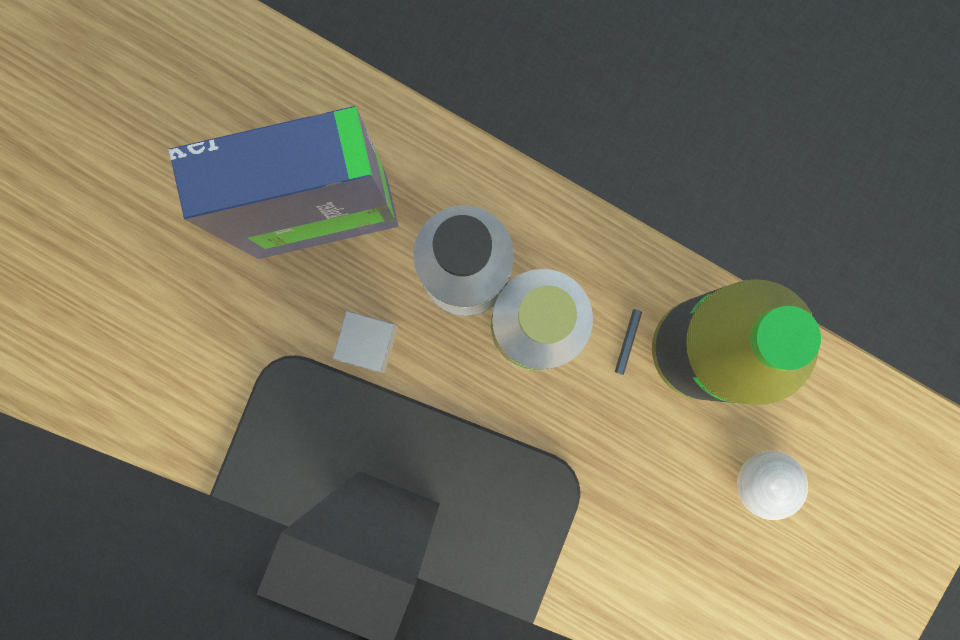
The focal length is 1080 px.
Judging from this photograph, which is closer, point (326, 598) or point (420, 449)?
point (326, 598)

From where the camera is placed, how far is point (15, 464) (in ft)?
1.539

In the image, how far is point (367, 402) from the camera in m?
0.683

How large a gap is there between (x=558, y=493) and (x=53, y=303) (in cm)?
34.7

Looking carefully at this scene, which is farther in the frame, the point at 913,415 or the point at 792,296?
the point at 913,415

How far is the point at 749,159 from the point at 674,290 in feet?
2.266

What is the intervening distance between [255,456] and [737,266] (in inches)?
31.67

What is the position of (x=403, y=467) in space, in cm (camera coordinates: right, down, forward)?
(-4.8, 9.3, 68.0)

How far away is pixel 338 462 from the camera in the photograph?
0.680 meters

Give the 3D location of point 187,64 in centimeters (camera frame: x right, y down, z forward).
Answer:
(-19.1, -16.7, 70.4)

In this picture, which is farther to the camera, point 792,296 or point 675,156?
point 675,156

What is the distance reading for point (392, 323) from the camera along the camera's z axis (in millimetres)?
695

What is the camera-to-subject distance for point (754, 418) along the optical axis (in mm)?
693

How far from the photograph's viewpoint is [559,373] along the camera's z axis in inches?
27.31

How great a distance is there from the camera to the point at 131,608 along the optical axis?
0.344m

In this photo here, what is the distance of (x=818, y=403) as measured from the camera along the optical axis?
693mm

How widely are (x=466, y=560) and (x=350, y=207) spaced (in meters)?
0.238
